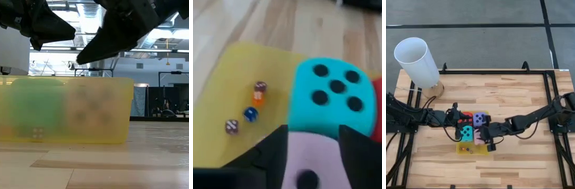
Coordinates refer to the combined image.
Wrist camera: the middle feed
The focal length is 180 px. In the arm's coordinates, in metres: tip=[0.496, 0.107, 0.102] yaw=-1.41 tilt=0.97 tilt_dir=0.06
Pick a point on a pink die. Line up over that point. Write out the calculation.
Pink die: at (310, 166)
Where the gripper would land: (305, 148)
Gap right in the picture ≈ 0.003 m
Gap up in the picture ≈ -0.013 m
Picture right, in the arm's axes = (cos(yaw), sin(yaw)) = (cos(-1.41), sin(-1.41)) = (0.160, -0.987)
Picture up, in the arm's axes = (-sin(yaw), cos(yaw)) = (0.987, 0.160)
Move = gap right × picture right + gap up × picture up = 0.003 × (0.160, -0.987) + (-0.013) × (0.987, 0.160) = (-0.012, -0.005) m
Target = tip + move = (0.496, 0.107) + (-0.012, -0.005) = (0.484, 0.102) m
Length of the move = √((-0.012)² + (-0.005)²) = 0.013 m
Lined up already (within 0.02 m)? 0.013 < 0.02, so yes
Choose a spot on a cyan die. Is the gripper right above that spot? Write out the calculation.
Cyan die: at (335, 105)
Where the gripper would land: (305, 148)
Gap right in the picture ≈ 0.027 m
Gap up in the picture ≈ 0.040 m
Picture right, in the arm's axes = (cos(yaw), sin(yaw)) = (cos(-1.41), sin(-1.41)) = (0.160, -0.987)
Picture up, in the arm's axes = (-sin(yaw), cos(yaw)) = (0.987, 0.160)
Move = gap right × picture right + gap up × picture up = 0.027 × (0.160, -0.987) + 0.040 × (0.987, 0.160) = (0.044, -0.020) m
Target = tip + move = (0.496, 0.107) + (0.044, -0.020) = (0.540, 0.087) m
Length of the move = √(0.044² + (-0.020)²) = 0.048 m
Lined up (within 0.02 m)? 0.048 ≥ 0.02, so no
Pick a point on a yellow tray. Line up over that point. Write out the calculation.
Yellow tray: at (229, 78)
Where the gripper would land: (305, 148)
Gap right in the picture ≈ -0.091 m
Gap up in the picture ≈ 0.123 m
Picture right, in the arm's axes = (cos(yaw), sin(yaw)) = (cos(-1.41), sin(-1.41)) = (0.160, -0.987)
Picture up, in the arm's axes = (-sin(yaw), cos(yaw)) = (0.987, 0.160)
Move = gap right × picture right + gap up × picture up = -0.091 × (0.160, -0.987) + 0.123 × (0.987, 0.160) = (0.107, 0.109) m
Target = tip + move = (0.496, 0.107) + (0.107, 0.109) = (0.603, 0.216) m
Length of the move = √(0.107² + 0.109²) = 0.153 m
Lined up already (within 0.02 m)? 0.153 ≥ 0.02, so no
